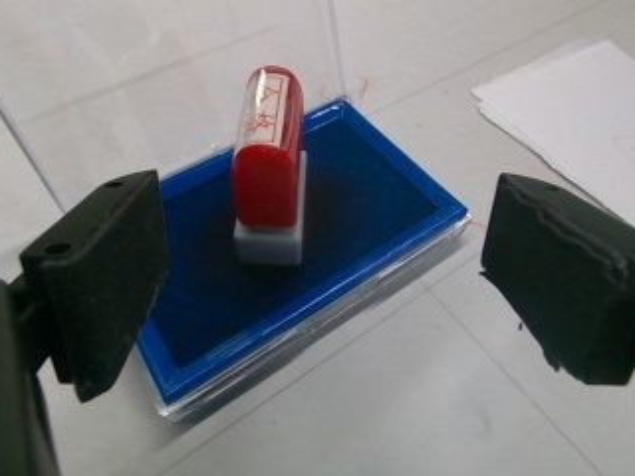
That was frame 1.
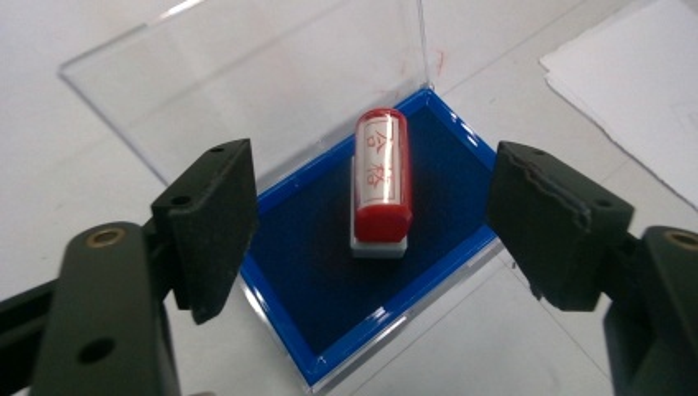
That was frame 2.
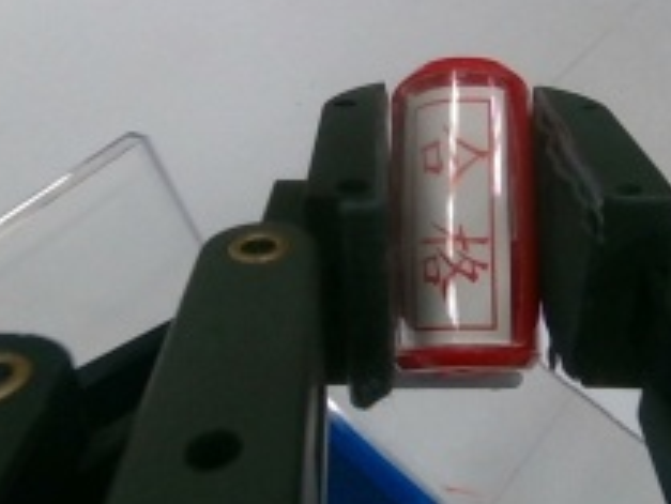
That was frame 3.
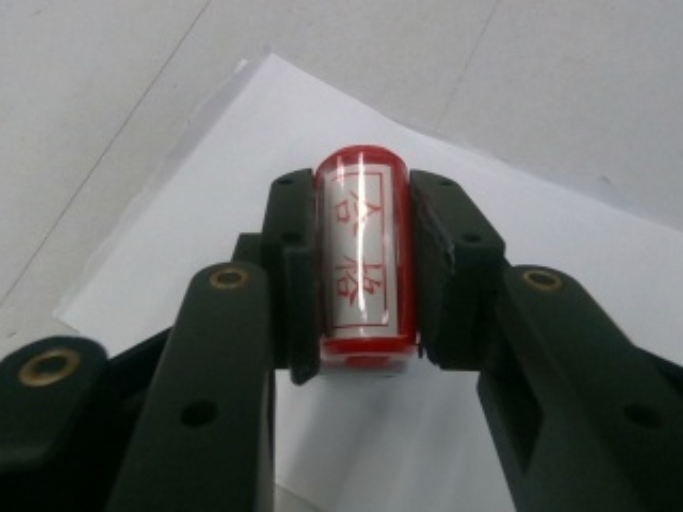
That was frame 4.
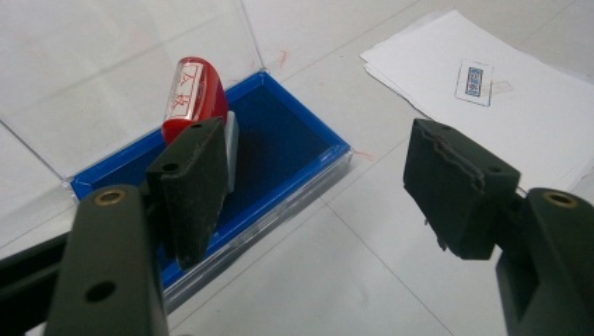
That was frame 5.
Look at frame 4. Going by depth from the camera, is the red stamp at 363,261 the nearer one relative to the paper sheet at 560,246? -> Yes.
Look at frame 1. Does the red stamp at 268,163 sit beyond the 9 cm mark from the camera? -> Yes.
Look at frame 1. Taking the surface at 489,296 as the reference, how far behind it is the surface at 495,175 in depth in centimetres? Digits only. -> 3.6
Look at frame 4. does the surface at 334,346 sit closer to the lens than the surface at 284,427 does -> Yes.
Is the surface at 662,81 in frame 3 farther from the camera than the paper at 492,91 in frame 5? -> Yes.
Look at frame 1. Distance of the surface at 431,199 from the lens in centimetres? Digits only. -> 18.0
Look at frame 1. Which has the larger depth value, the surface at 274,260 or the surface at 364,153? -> surface at 364,153
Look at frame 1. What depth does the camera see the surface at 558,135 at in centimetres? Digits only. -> 22.6
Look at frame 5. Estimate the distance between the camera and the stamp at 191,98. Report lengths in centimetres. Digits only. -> 13.0
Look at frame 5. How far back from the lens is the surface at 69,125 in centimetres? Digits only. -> 20.3
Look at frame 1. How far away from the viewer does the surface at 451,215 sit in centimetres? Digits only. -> 17.4
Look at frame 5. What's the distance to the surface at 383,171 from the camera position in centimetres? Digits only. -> 18.5
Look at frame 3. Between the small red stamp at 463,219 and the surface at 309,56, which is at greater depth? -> surface at 309,56
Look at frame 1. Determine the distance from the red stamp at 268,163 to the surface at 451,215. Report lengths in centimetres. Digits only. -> 8.3
